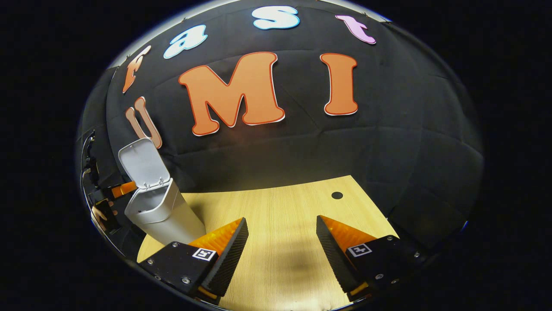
Distance of the point at (190,115) from the lens? Roughly is fine.
17 inches
What is the depth separation between the point at (174,232) and the point at (228,96), the farther of the two? Roughly is fine.
5 inches
How far does the camera sit from the point at (207,67)? Roughly is fine.
13 inches
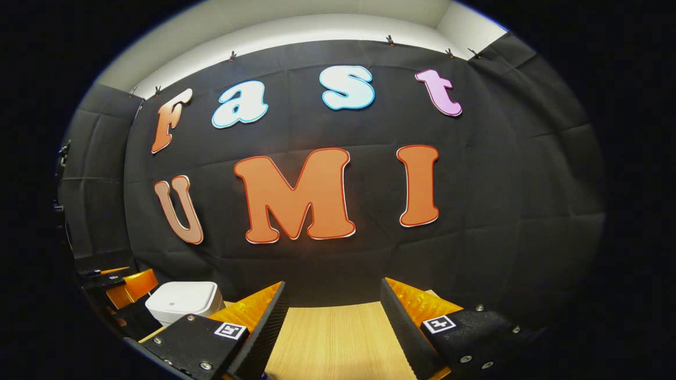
Distance of the point at (261,99) from the lens? Roughly is fine.
21 inches
How far does the camera sit from the point at (361,266)? Roughly is fine.
21 inches
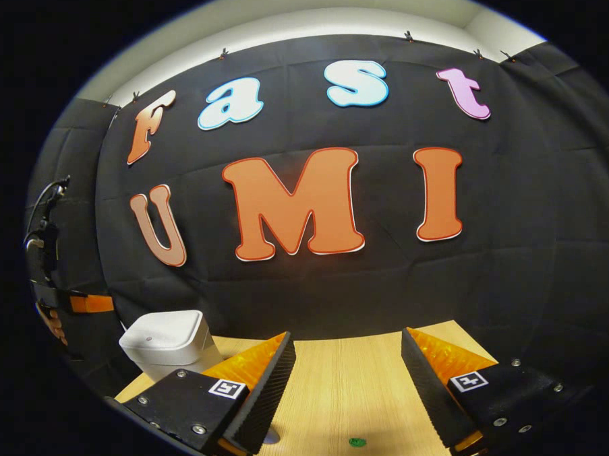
Distance of the point at (308,211) from the lens? Roughly is fine.
19 inches
How far does the camera sit from the point at (494,188)? Roughly is fine.
17 inches
